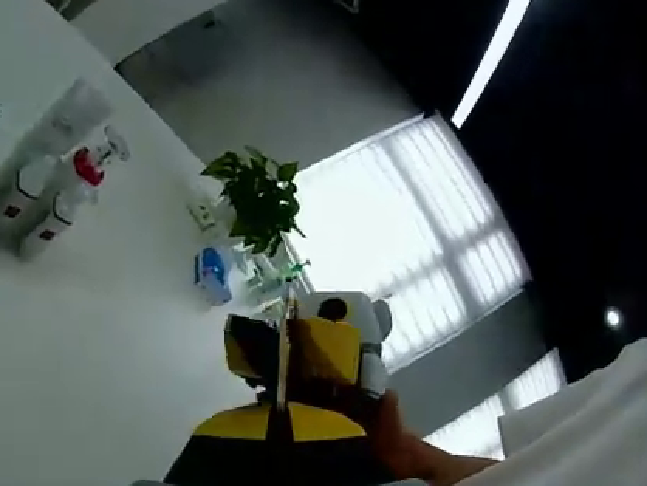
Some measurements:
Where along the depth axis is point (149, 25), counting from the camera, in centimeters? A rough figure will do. That's 195 cm.
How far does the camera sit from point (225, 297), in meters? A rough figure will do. Somewhere near 0.78 m.
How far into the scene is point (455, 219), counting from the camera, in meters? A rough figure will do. Maybe 2.60 m.
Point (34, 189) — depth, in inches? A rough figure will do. Point (34, 189) sits about 8 in away.
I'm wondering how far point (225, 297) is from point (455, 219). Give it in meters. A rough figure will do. My estimate is 2.29 m.
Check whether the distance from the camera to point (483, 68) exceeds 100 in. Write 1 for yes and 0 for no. 0
